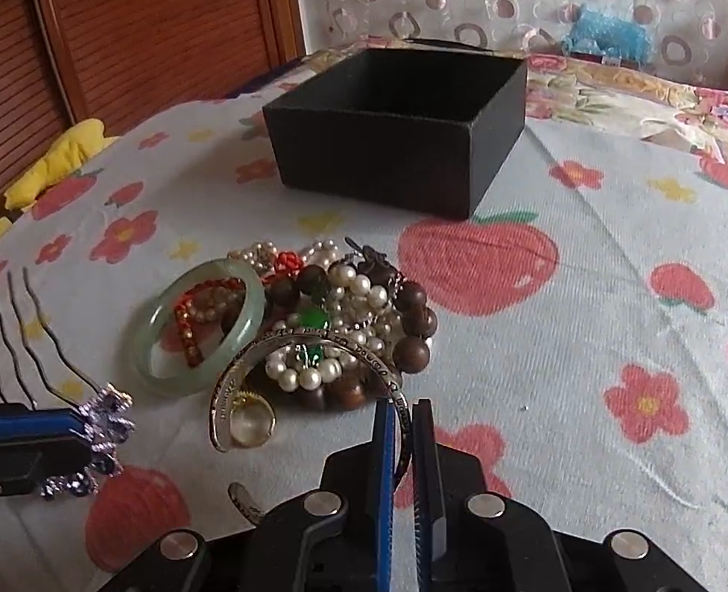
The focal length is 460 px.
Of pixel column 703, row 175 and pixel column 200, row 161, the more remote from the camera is pixel column 200, row 161.
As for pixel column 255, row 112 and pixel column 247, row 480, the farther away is pixel column 255, row 112.
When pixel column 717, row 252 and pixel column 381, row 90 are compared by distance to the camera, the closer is pixel column 717, row 252.
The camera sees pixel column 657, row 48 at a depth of 146.2 cm.
